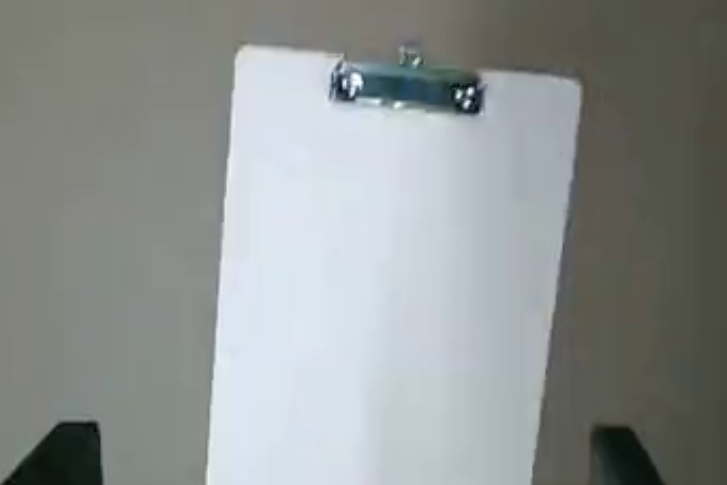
The hand-frame displacement from the fingertips to the metal clip at 394,84 is 0.1 cm right, 5.7 cm up and 38.2 cm forward.
